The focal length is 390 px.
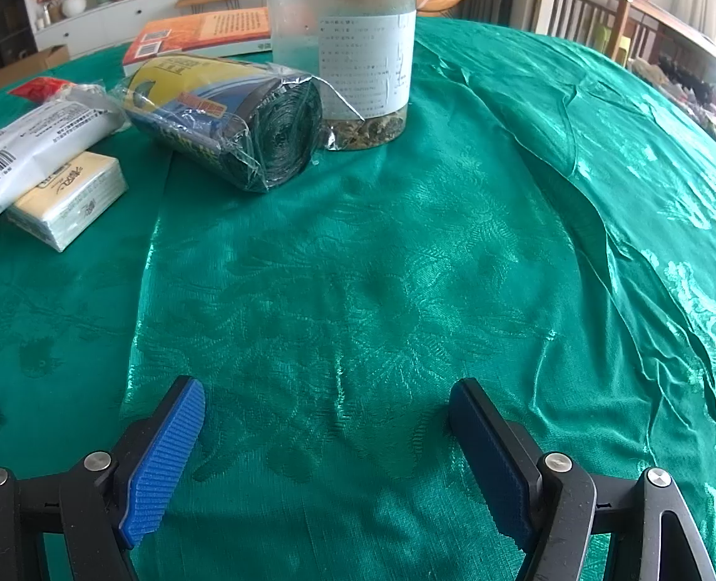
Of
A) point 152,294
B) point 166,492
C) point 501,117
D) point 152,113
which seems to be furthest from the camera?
point 501,117

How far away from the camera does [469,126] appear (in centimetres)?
23.7

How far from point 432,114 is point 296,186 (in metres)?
0.122

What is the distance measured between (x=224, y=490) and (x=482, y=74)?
1.223 feet

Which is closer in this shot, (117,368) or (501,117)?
(117,368)

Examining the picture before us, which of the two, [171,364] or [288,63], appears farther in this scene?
[288,63]

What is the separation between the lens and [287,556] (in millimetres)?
88

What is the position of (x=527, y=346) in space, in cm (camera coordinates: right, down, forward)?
(6.4, 2.1, 13.5)

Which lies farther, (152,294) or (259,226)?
(259,226)

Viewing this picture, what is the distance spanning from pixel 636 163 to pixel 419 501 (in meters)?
0.300

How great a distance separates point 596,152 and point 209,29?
383 millimetres

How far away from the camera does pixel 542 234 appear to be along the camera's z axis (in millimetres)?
173

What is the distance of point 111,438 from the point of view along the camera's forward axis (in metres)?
0.102

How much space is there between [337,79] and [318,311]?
0.117 metres

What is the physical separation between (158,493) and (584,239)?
0.664 feet

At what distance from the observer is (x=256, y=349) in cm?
12.8

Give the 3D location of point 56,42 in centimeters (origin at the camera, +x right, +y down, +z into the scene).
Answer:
(-205.6, -174.6, 164.9)

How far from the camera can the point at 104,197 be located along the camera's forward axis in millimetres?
163

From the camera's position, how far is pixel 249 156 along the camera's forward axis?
153 millimetres

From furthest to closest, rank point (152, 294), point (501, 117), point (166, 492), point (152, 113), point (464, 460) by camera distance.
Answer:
point (501, 117)
point (152, 113)
point (152, 294)
point (464, 460)
point (166, 492)

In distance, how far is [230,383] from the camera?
4.71 inches

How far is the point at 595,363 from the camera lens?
130 mm

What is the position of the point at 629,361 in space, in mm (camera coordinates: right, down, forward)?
(114, 30, 130)
